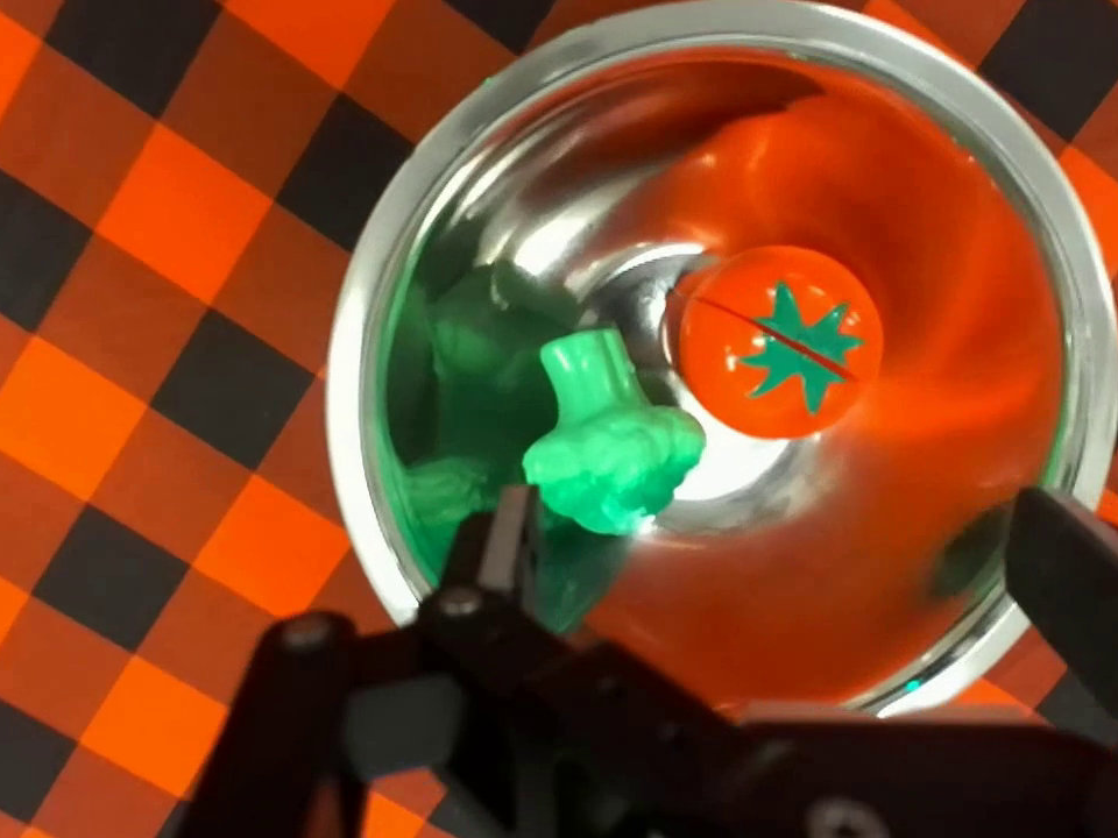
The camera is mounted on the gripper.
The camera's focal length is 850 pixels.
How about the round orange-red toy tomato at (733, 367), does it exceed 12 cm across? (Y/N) N.
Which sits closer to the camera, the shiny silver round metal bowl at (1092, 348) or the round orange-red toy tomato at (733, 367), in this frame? The shiny silver round metal bowl.
